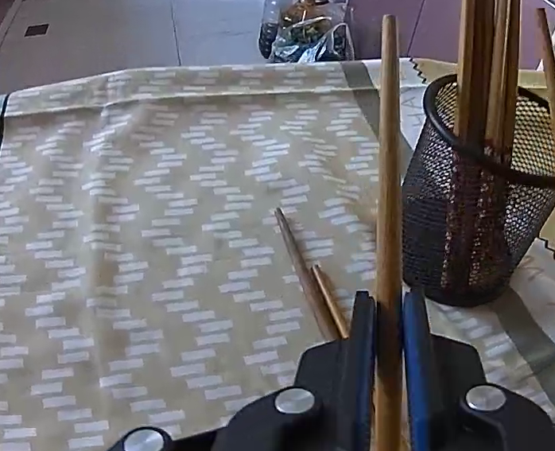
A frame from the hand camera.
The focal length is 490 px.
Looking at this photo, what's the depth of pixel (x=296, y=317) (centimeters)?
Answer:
24.3cm.
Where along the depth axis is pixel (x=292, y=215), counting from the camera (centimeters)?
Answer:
29.1cm.
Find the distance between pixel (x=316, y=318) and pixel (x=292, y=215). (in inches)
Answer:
2.8in.
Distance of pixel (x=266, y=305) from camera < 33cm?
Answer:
Yep.
